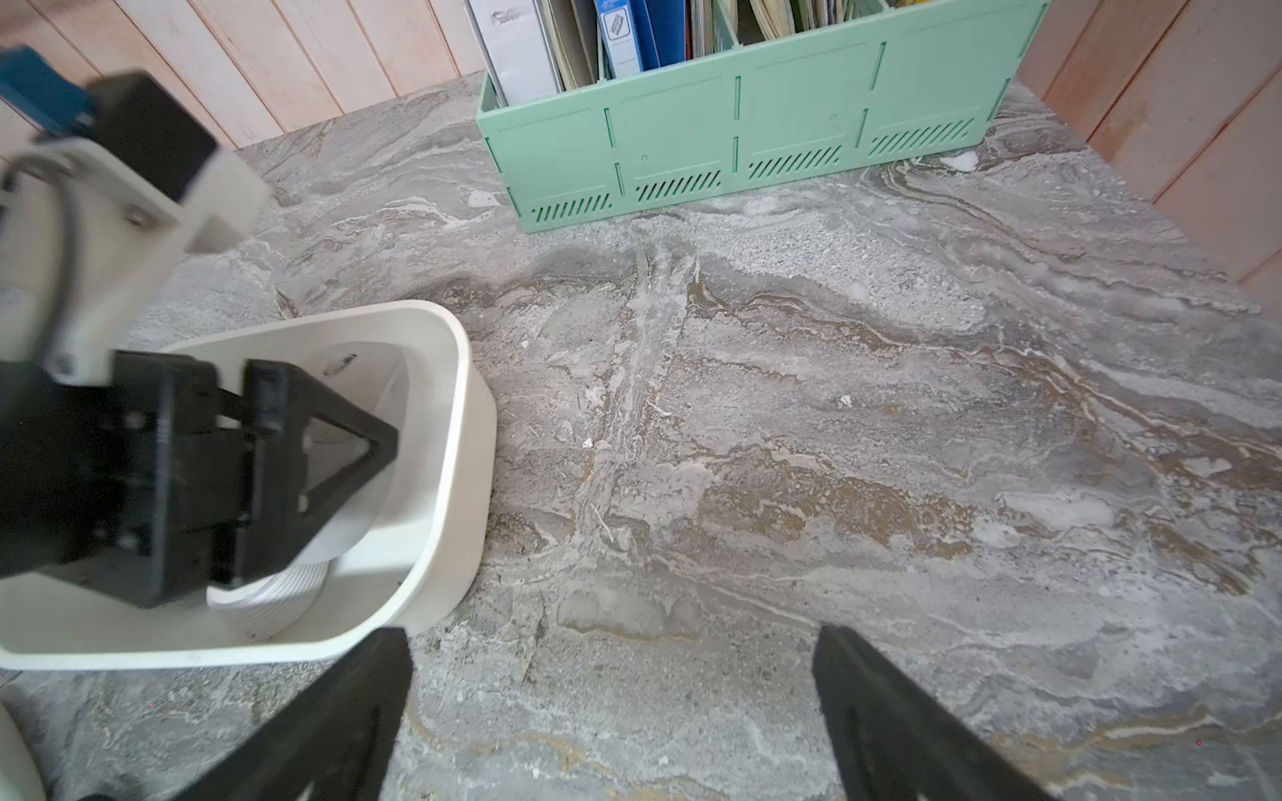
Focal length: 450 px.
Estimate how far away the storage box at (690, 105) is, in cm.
26.6
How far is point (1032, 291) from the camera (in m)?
0.251
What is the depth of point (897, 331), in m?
0.257
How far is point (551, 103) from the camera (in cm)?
27.7
